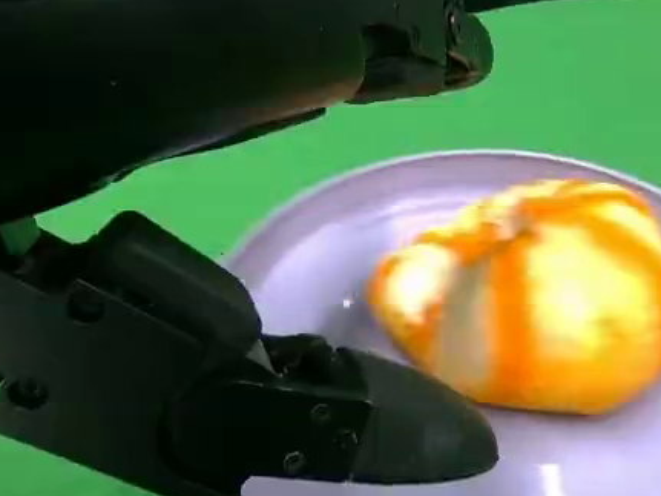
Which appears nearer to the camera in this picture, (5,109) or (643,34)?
(5,109)

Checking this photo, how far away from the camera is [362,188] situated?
26.0cm

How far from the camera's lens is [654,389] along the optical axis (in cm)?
18.3

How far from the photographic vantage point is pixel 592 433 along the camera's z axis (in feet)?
0.578

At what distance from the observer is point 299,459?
0.314 feet

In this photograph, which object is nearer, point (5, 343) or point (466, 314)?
point (5, 343)

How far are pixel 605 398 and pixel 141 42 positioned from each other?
157 millimetres

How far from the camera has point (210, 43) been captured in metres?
0.069

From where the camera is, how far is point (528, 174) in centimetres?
25.7

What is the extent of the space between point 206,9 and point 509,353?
0.436 feet

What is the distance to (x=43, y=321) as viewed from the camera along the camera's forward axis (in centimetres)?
8.1

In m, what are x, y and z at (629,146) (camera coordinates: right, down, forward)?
(0.148, -0.050, 0.288)

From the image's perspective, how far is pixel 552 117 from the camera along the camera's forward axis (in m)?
0.319

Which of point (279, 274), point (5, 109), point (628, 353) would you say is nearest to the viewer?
point (5, 109)

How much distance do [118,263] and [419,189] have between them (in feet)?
0.633

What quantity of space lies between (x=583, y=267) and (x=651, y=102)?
0.199m

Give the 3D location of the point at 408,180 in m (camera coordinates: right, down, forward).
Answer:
(0.034, -0.029, 0.263)

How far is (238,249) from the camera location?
0.770ft

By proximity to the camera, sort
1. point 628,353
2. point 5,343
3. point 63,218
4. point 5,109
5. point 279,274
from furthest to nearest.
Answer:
1. point 63,218
2. point 279,274
3. point 628,353
4. point 5,343
5. point 5,109

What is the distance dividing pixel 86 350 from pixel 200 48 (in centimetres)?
4.3

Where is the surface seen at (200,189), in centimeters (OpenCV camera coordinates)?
(-6.6, -3.0, 31.7)

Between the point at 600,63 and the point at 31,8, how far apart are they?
1.211 ft

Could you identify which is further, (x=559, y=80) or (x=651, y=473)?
(x=559, y=80)
